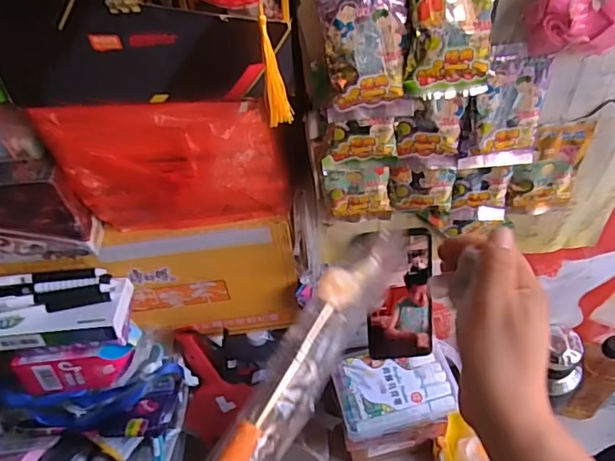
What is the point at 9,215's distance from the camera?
49.6cm

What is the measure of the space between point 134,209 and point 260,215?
12.6 centimetres

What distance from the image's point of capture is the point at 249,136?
0.47m

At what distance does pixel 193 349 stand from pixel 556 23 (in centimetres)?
54.8

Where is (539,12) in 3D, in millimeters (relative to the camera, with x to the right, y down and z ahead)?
(165, -155, 366)

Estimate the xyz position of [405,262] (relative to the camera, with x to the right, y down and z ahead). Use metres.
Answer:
(0.111, 0.036, 0.581)

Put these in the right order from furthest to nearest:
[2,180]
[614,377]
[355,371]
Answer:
[614,377], [355,371], [2,180]

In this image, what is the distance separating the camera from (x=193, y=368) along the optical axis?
0.69 m

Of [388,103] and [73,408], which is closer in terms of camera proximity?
[388,103]

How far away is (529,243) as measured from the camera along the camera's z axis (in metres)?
0.59

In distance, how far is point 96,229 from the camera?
55.6 cm

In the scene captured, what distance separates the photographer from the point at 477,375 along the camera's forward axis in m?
0.30

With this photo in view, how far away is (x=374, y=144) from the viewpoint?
46.0cm

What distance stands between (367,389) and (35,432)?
1.274 ft

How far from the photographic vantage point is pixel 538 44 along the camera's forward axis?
382 mm

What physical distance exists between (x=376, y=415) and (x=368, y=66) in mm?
385

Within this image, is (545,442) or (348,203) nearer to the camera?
(545,442)

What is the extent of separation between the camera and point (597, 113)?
455 mm

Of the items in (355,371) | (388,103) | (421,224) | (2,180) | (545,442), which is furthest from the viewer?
(355,371)

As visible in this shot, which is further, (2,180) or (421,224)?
(421,224)

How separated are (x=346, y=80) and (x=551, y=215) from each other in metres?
0.30

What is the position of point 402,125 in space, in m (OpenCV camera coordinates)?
(0.083, -0.091, 0.451)

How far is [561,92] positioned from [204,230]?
0.37 m
